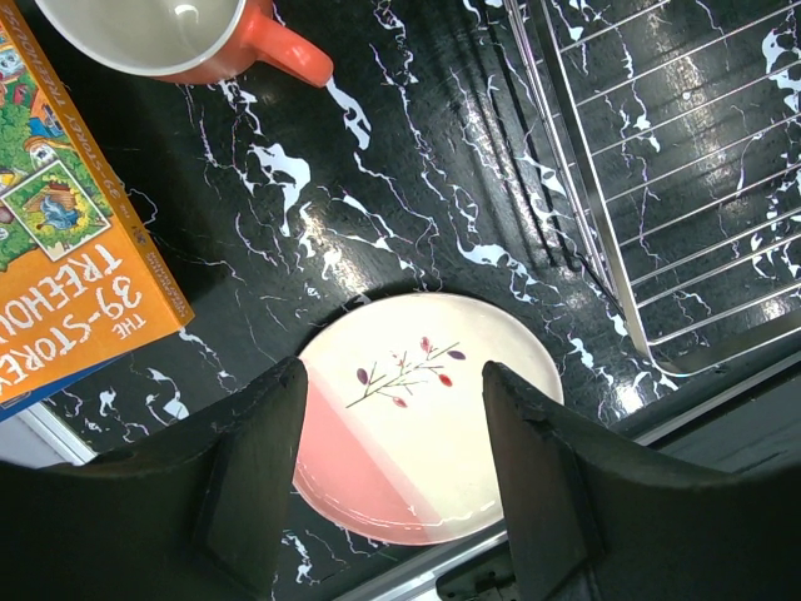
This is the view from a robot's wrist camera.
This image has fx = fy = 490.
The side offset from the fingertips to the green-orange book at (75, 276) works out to 17.2 centimetres left.
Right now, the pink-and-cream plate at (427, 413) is 21.6 centimetres from the gripper tips.
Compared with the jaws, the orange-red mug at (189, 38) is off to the left.
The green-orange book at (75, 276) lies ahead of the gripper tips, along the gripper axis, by 9.4 centimetres.
